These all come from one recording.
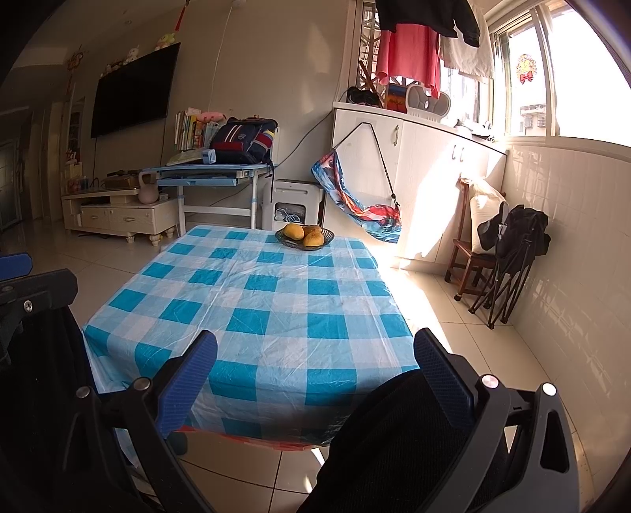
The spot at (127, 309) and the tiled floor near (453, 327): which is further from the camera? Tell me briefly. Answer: Looks like the tiled floor near (453, 327).
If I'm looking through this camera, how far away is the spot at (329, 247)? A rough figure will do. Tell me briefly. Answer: That's 605 millimetres.
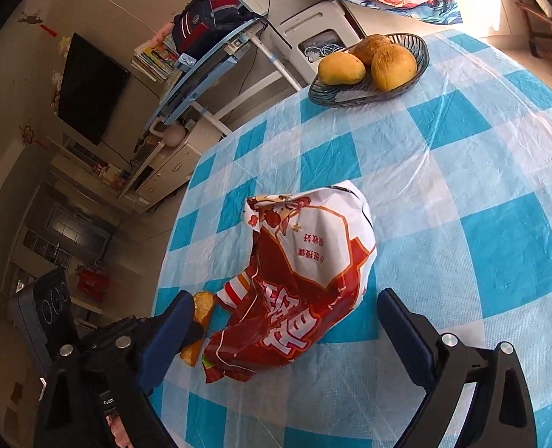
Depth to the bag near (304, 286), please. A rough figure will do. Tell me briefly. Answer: The depth is 105 millimetres.
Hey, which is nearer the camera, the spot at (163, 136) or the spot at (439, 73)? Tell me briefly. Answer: Going with the spot at (439, 73).
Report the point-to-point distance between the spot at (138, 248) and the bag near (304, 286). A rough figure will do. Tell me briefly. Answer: ~2435 millimetres
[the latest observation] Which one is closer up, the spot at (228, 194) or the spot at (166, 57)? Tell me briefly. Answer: The spot at (228, 194) is the nearer one.
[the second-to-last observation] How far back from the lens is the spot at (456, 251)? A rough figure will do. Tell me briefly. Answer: Estimated at 1403 millimetres.
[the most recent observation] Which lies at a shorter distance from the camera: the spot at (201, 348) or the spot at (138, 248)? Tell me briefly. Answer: It's the spot at (201, 348).
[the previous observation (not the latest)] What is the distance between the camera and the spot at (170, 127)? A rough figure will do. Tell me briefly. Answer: I'd say 1470 millimetres.
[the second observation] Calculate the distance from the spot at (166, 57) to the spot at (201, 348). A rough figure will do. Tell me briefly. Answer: That's roughly 1519 millimetres.
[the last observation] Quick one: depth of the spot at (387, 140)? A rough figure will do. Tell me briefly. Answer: 156 millimetres or so.
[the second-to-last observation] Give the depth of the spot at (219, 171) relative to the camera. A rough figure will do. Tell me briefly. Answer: Roughly 1269 millimetres from the viewpoint.
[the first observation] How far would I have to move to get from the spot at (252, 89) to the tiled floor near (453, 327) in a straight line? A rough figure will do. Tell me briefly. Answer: Best guess: 1946 millimetres.
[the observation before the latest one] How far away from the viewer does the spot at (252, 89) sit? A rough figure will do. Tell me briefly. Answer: Maybe 1352 millimetres.
